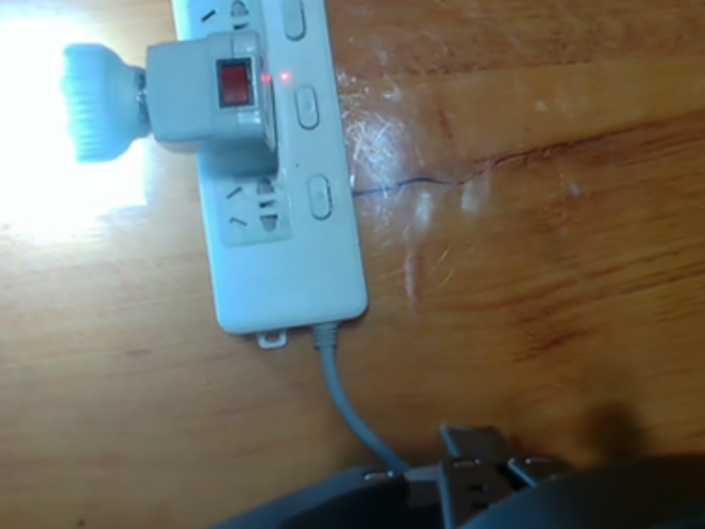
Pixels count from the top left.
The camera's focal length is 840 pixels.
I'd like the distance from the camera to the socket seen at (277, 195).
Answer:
Close to 15in.
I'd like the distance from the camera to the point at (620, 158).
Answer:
Close to 17in.
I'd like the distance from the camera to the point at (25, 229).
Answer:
Close to 16in.
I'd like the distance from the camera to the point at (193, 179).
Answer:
Close to 16in.
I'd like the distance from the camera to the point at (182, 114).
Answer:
Close to 13in.
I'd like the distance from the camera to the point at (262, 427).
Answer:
Close to 16in.
